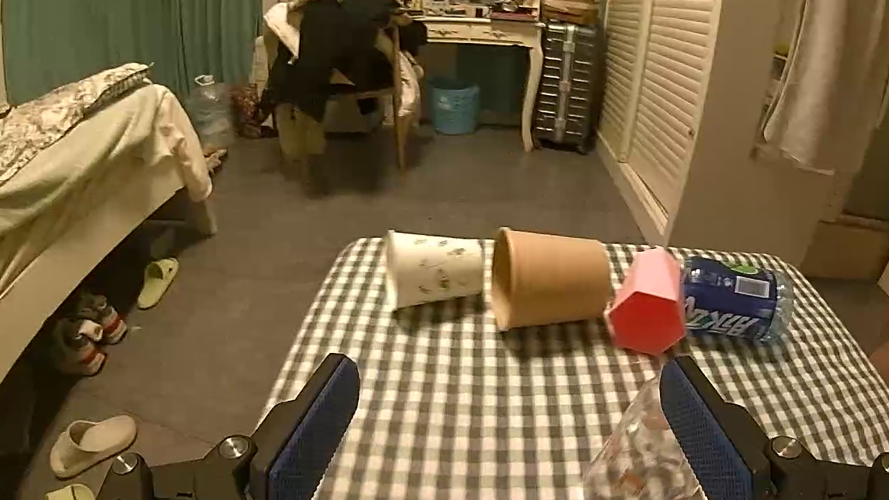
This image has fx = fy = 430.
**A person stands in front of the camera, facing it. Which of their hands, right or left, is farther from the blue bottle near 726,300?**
right

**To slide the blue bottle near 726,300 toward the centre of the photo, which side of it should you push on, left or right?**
right

